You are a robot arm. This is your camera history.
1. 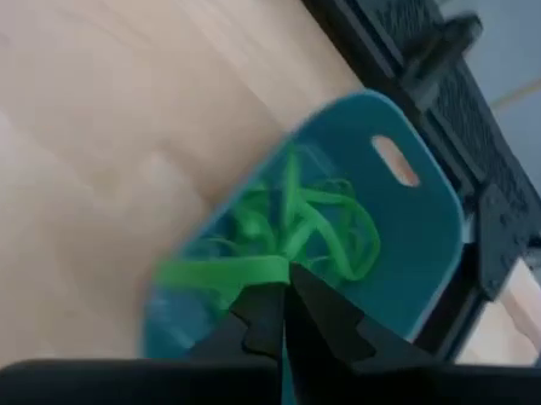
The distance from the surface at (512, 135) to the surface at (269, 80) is seventy-five inches.
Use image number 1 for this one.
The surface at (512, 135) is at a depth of seventy inches.
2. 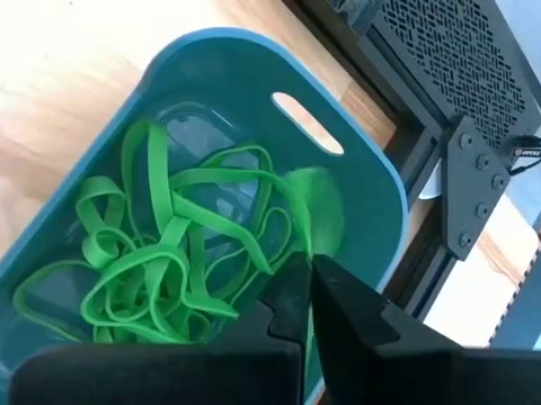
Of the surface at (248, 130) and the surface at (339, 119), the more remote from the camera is the surface at (248, 130).
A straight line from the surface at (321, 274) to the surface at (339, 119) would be two inches long.
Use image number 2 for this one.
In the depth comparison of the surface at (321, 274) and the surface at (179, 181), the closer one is the surface at (321, 274).
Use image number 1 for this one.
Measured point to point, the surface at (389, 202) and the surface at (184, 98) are five inches apart.
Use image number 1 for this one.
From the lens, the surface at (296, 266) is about four inches away.
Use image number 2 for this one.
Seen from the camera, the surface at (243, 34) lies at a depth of four inches.
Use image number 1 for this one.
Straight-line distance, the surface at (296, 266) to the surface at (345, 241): five inches.
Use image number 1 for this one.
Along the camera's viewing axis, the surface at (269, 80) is nine inches out.
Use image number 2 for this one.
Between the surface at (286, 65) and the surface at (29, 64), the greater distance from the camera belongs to the surface at (29, 64).
